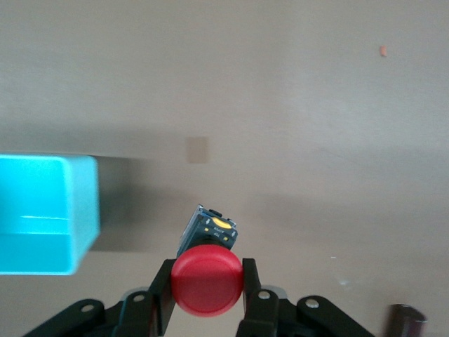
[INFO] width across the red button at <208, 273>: 3.5 cm
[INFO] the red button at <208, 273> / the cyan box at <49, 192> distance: 24.8 cm
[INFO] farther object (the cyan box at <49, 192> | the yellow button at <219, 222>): the cyan box
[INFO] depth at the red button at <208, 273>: 13.3 cm
